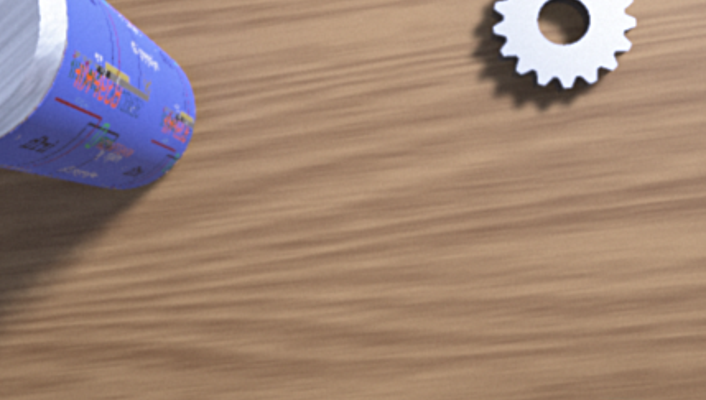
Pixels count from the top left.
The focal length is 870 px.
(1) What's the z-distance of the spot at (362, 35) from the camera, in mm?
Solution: It's about 303 mm away.
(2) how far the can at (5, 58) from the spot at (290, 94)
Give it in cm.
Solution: It's about 14.2 cm.
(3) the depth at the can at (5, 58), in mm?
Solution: 170 mm from the camera.
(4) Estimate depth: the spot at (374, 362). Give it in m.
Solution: Looks like 0.298 m.
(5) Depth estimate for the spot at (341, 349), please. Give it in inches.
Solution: Around 11.8 in.
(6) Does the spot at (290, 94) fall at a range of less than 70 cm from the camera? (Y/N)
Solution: Y
